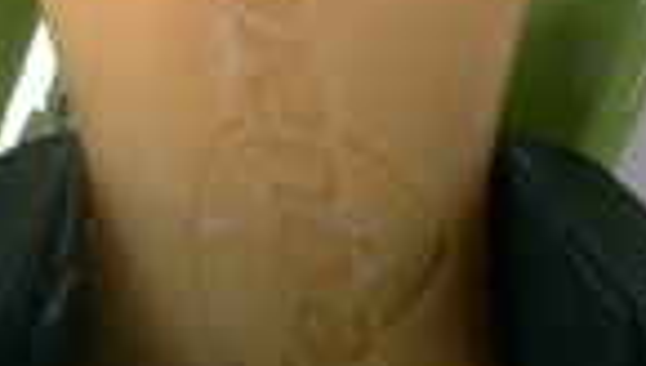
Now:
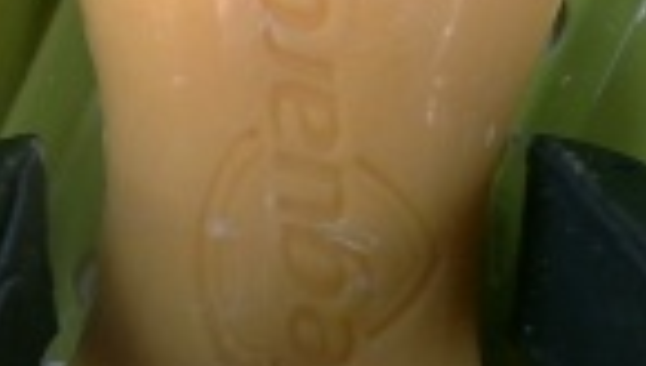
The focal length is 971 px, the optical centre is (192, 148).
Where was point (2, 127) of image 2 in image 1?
out of view
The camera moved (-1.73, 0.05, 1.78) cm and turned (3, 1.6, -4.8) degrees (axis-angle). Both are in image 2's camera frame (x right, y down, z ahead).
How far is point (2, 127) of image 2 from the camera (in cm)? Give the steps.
Same point in image 1: out of view, so can't triangulate
Estimated depth ~ 11.7 cm
